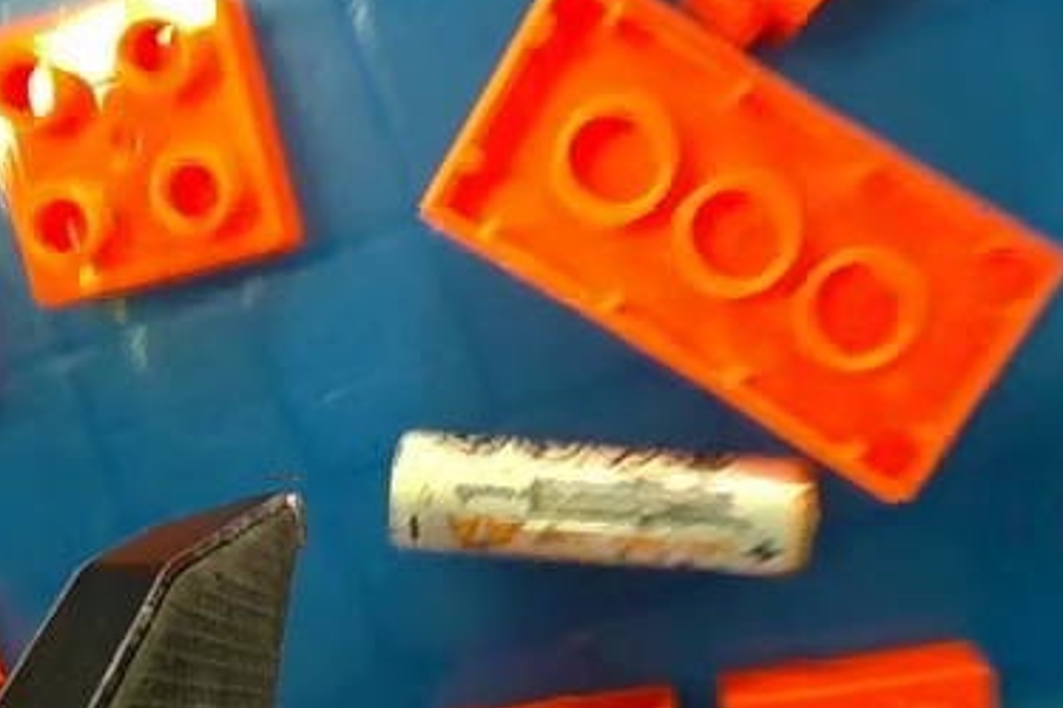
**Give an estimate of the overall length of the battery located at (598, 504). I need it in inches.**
1.9

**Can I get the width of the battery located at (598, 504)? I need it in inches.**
0.5

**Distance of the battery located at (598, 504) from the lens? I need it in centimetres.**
12.6

